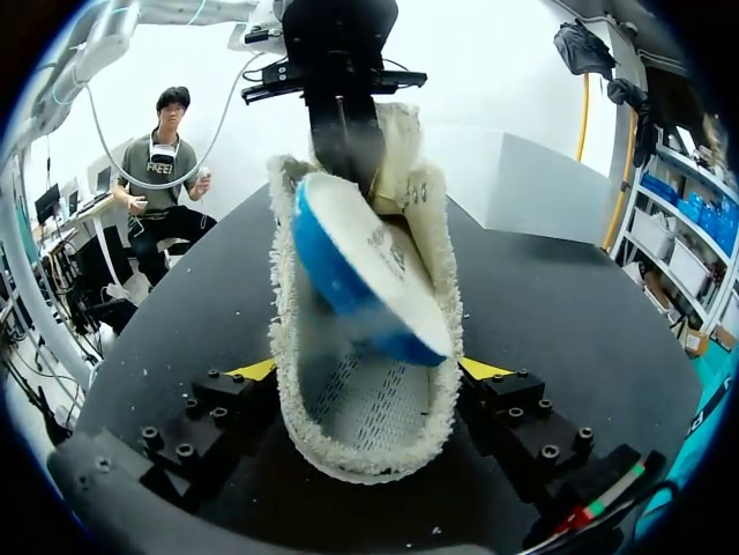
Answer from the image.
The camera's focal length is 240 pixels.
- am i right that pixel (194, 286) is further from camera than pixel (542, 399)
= yes
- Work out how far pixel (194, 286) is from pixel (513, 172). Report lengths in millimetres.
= 392
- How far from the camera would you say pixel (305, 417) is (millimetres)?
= 68
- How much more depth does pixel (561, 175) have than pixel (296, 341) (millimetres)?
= 181
